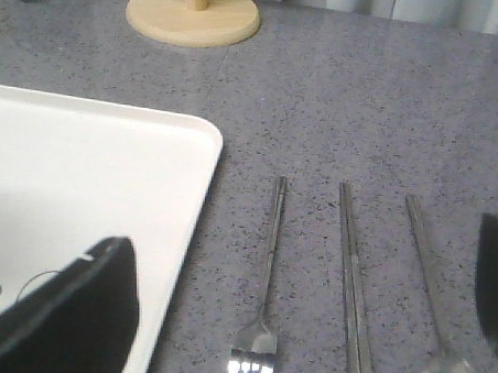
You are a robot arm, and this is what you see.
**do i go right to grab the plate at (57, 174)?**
Nope

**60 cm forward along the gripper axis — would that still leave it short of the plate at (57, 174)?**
Nope

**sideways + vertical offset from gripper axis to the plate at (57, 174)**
Left by 18.0 cm, down by 10.1 cm

